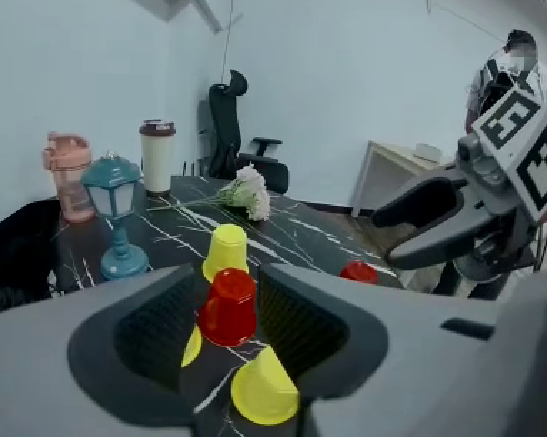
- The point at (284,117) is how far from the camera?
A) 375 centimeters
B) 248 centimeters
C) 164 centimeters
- C
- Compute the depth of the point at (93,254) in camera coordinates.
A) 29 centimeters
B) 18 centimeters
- A
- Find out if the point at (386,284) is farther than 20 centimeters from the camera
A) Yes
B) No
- A
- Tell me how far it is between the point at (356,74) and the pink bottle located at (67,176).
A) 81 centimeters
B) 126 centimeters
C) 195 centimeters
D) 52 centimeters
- C
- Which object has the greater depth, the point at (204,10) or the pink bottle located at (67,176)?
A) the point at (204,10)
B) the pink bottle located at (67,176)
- A
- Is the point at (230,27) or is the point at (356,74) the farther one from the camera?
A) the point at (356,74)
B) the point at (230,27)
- A
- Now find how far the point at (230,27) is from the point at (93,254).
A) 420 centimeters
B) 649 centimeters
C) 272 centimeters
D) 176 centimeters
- D
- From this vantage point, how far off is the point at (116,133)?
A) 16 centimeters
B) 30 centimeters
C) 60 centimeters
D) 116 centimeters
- C
